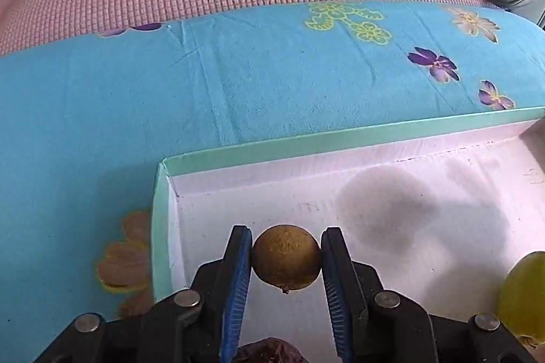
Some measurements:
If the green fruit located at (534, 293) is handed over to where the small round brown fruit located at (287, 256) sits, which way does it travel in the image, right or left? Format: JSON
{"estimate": "left"}
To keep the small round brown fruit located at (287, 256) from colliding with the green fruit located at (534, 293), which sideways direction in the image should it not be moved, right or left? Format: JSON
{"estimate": "right"}
